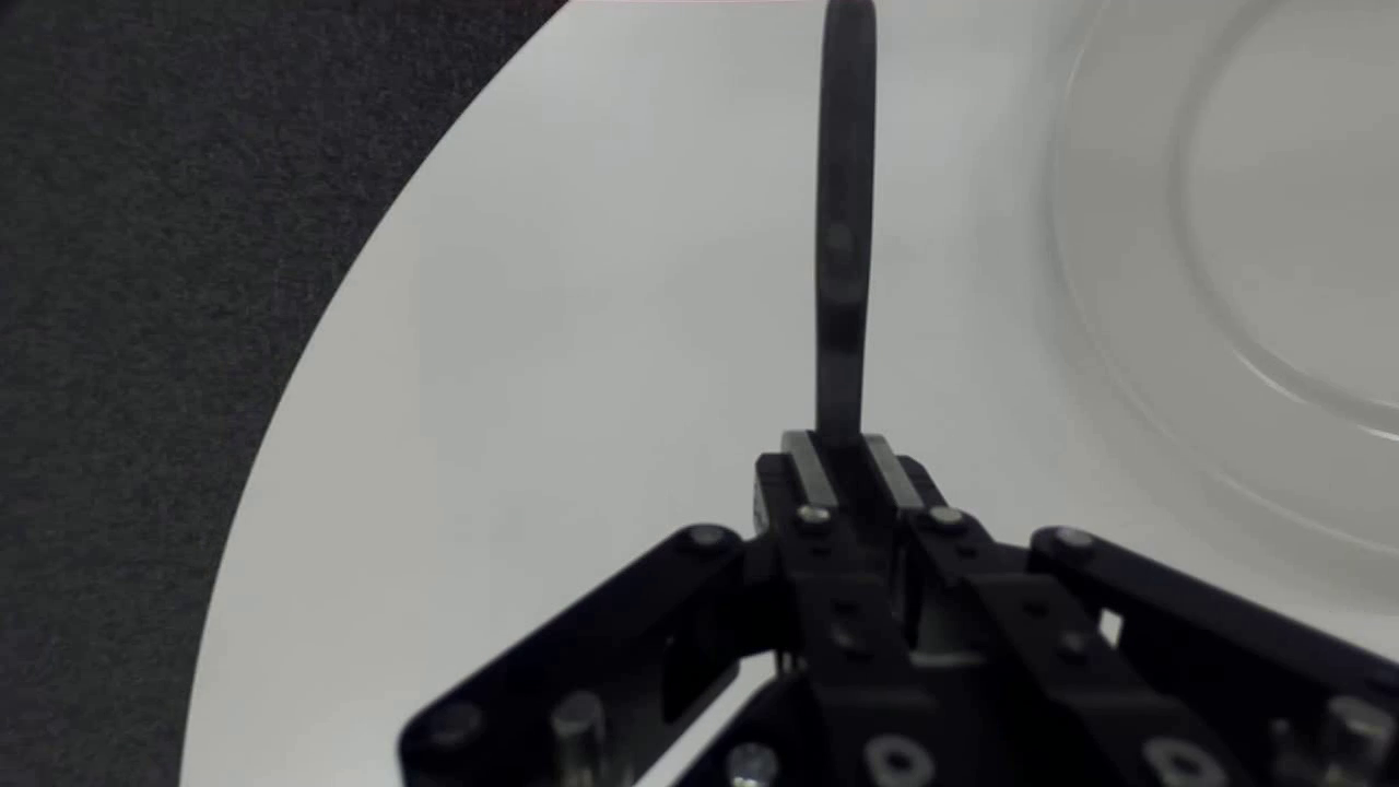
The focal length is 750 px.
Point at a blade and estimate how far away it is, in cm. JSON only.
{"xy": [847, 271], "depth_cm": 15.8}
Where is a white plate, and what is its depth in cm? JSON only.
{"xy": [1226, 198], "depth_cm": 26.2}
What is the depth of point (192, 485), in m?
1.37
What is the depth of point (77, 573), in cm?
147.0
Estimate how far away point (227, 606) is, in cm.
42.2
